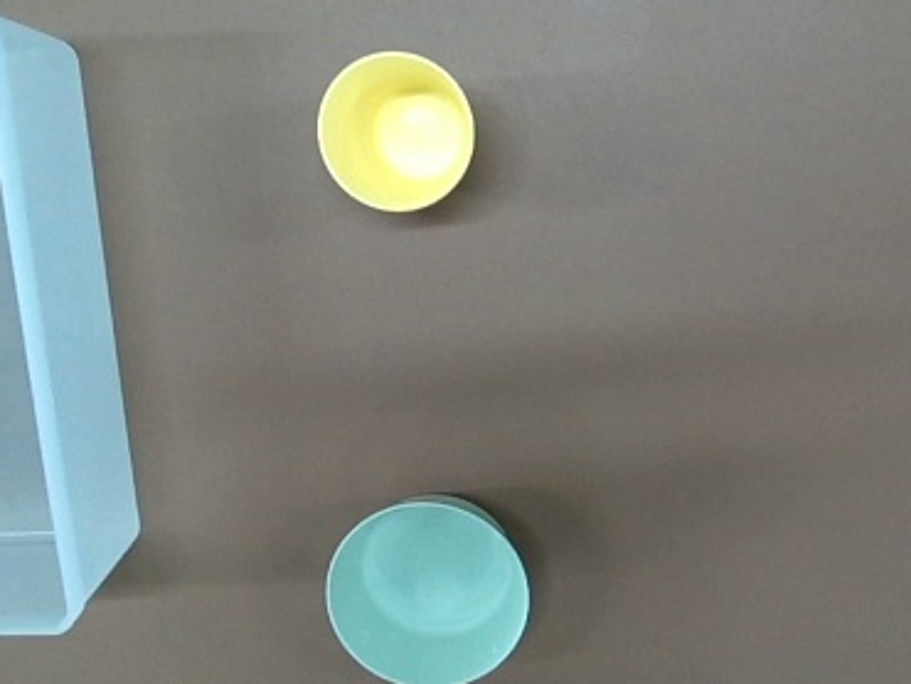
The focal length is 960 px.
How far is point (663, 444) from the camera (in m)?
0.592
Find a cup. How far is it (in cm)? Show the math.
Pixel: (400, 129)
Edges: (396, 52), (396, 212)
Span in pixels = 212 - 52 = 160 px
Actual span: about 8.8 cm
Distance = focal length * actual span / span in pixels = 960 * 8.8 / 160 = 52.8 cm
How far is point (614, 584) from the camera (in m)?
0.616
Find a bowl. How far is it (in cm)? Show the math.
Pixel: (429, 599)
Edges: (340, 639), (516, 551)
Span in pixels = sqrt((516 - 340)^2 + (639 - 551)^2) = 197 px
Actual span: about 11.9 cm
Distance = focal length * actual span / span in pixels = 960 * 11.9 / 197 = 58.0 cm
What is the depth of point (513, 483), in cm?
59.9
